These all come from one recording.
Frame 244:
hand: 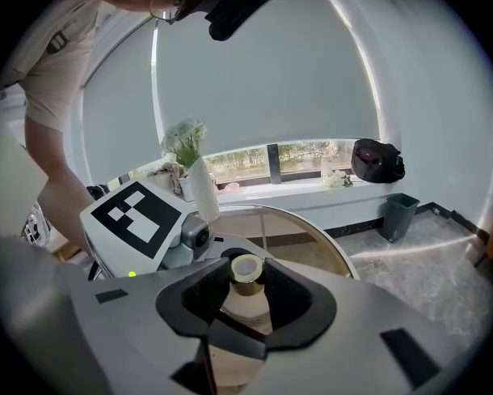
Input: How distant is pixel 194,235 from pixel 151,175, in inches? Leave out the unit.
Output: 36.1
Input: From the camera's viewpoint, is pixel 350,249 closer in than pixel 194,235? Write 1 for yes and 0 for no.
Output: 0
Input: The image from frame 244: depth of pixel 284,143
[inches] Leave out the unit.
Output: 30.8
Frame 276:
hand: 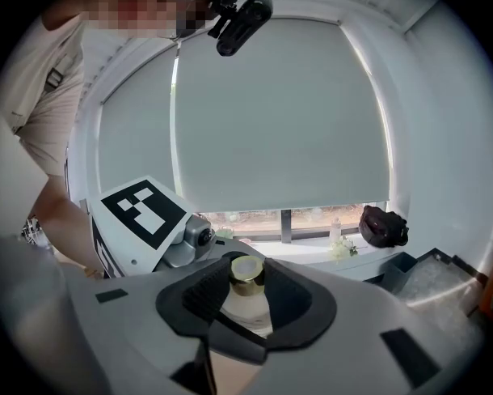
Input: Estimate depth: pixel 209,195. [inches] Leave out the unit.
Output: 36.7
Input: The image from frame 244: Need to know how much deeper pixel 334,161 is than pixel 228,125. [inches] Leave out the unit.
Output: 7.8
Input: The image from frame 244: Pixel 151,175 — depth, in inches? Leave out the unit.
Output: 29.0
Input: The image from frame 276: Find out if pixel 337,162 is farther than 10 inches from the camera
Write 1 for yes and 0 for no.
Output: 1
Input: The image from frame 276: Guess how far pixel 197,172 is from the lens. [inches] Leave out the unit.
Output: 36.2
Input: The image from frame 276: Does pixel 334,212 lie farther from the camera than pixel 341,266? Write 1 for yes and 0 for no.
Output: 1
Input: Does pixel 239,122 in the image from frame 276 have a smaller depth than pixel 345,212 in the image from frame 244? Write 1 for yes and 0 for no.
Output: 0
